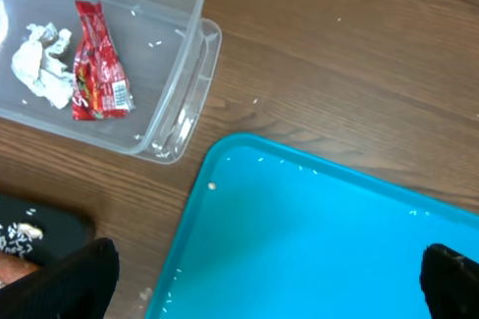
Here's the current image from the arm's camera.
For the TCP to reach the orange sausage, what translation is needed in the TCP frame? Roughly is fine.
left 29 cm, down 19 cm, forward 17 cm
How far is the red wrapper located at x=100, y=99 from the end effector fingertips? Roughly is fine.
35 cm
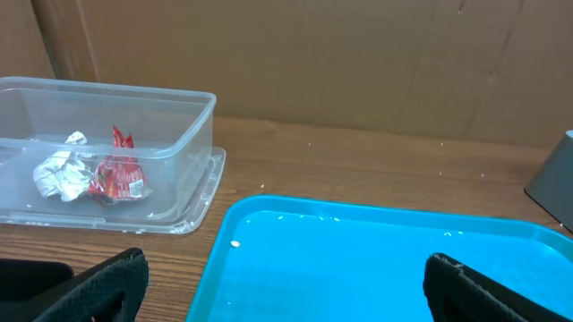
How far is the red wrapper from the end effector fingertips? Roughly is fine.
26 cm
